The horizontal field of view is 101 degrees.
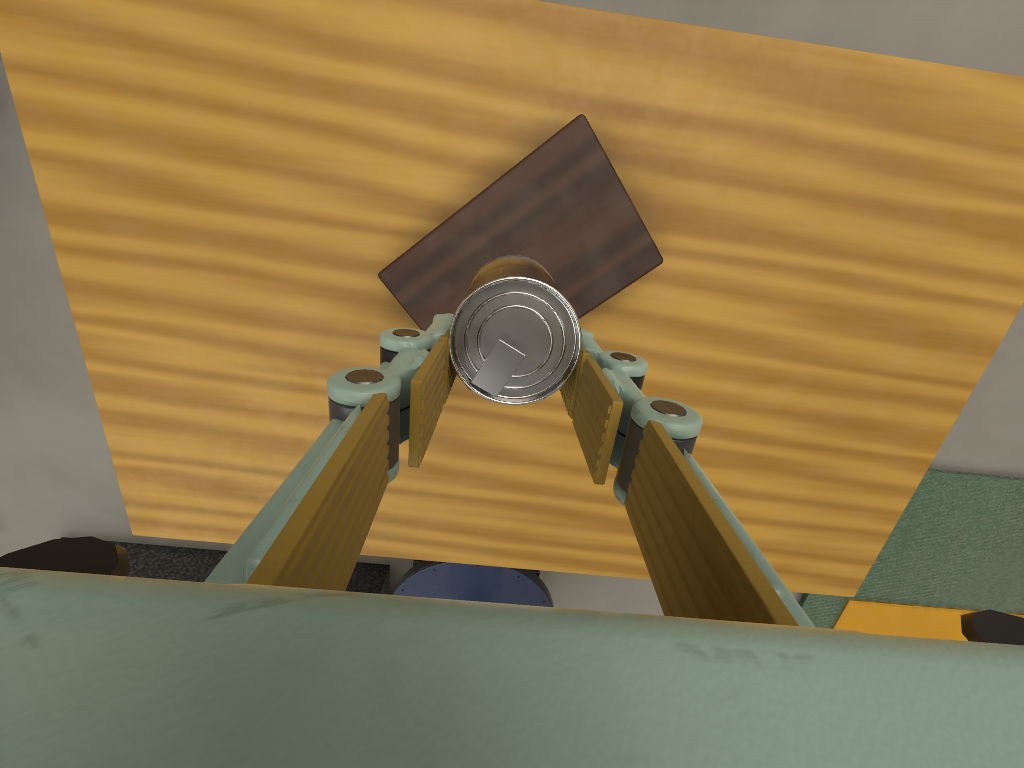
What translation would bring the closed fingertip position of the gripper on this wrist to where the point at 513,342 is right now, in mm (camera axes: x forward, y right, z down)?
(-16, 1, -10)

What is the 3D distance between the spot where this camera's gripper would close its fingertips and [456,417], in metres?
0.45

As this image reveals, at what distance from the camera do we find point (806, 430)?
0.65m

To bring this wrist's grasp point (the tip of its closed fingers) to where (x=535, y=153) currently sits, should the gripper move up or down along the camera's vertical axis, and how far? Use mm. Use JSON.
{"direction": "up", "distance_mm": 231}

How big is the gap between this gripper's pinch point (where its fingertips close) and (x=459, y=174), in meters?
0.41

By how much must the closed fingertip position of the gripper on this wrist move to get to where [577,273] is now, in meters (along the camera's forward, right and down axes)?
(0.281, 0.076, -0.119)

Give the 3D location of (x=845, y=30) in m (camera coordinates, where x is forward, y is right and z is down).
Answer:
(0.916, 0.728, -0.772)

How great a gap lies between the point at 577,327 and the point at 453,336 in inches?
2.10

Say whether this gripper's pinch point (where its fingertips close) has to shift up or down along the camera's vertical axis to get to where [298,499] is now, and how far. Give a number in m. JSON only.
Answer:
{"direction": "down", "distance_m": 0.029}

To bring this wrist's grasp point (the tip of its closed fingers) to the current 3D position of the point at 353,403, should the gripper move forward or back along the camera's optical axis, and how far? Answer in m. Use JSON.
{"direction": "back", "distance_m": 0.083}

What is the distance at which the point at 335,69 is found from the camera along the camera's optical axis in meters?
0.47

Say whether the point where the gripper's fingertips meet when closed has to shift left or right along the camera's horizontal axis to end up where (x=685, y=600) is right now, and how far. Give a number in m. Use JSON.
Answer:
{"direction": "right", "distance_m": 0.037}

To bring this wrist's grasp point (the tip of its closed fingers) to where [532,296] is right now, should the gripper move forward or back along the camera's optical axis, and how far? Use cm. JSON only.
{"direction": "back", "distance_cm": 2.4}

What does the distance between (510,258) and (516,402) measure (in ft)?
0.33

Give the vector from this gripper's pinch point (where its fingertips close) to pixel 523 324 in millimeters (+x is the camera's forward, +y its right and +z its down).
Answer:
(-19, 5, -17)

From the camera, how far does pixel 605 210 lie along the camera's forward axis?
0.46m

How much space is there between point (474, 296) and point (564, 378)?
0.174 feet

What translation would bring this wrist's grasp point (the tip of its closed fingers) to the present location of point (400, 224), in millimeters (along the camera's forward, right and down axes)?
(335, -142, -195)

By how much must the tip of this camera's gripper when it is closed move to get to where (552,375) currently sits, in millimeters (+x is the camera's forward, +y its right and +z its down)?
(-10, 19, 4)

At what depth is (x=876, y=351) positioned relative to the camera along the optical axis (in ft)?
1.98
